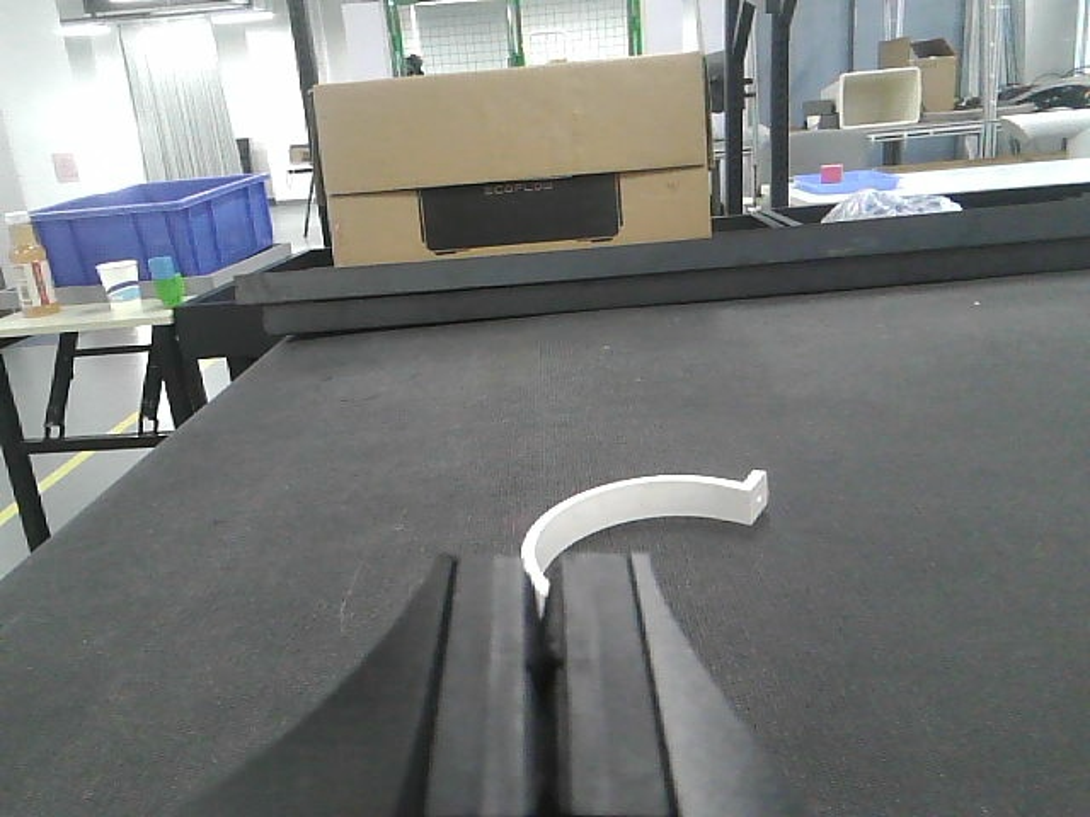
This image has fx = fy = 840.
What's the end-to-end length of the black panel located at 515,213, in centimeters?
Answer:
Roughly 24.2 centimeters.
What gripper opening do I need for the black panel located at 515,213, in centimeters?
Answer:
Around 7.3 centimeters, I'd say.
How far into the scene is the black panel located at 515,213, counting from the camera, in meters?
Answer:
It's about 1.028 meters away.
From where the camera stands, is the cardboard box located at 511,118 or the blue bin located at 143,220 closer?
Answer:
That would be the cardboard box.
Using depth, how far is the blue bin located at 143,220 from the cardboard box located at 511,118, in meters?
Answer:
0.936 meters or so.
